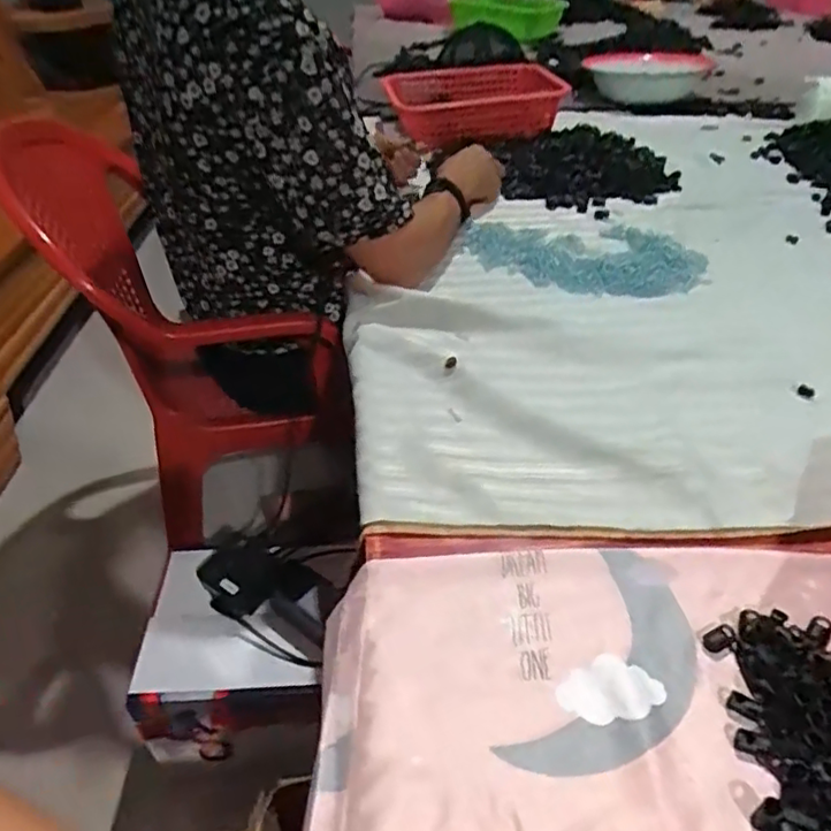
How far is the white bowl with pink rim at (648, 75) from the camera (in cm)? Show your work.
Edges: (582, 67), (714, 67)
Real size ≈ 26.8 cm
Size in the image = 714 − 582 = 132 px
Focal length ≈ 680 px
Distance = focal length × real size ÷ size in the image = 680 × 26.8 ÷ 132 = 138.1 cm
